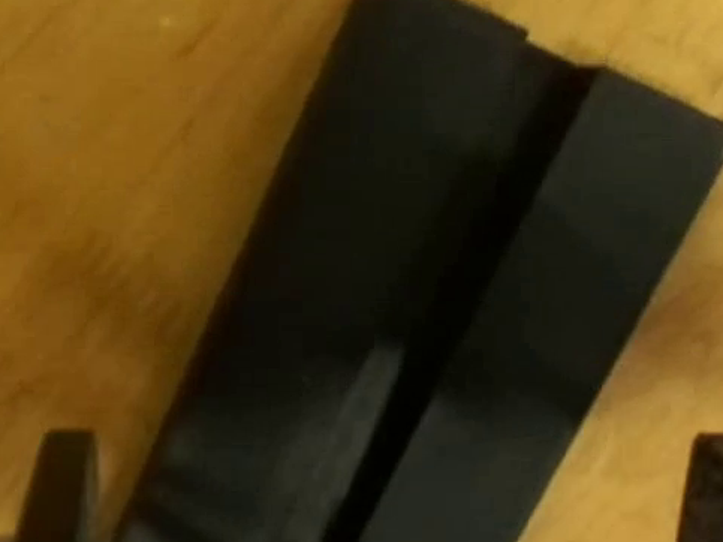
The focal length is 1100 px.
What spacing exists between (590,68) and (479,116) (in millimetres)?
19

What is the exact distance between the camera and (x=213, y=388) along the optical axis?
18.5 cm

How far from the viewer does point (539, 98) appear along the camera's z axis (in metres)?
0.182

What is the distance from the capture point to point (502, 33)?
0.178m

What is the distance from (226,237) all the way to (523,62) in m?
0.056

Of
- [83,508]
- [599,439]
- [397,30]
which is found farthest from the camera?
[599,439]

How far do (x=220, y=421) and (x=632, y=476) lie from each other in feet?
0.260

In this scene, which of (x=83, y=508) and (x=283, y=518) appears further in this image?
(x=283, y=518)

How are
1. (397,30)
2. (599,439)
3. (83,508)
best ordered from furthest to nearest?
(599,439)
(397,30)
(83,508)

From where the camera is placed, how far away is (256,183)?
189 millimetres

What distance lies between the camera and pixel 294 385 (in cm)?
18.6

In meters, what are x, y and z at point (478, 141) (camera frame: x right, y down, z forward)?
(0.018, -0.021, 0.182)

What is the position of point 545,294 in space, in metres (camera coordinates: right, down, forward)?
(0.029, 0.004, 0.187)

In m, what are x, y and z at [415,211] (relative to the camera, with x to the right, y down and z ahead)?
(0.008, -0.009, 0.183)

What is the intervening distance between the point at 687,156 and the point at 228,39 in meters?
0.076

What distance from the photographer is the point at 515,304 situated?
18.7 centimetres

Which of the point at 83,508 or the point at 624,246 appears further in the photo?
the point at 624,246

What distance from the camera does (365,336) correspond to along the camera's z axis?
18.6cm

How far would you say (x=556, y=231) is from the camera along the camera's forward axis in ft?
0.606

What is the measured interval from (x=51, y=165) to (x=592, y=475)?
0.374 ft

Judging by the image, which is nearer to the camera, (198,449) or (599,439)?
(198,449)

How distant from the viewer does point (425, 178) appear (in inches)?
7.15

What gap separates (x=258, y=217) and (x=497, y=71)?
0.045 m
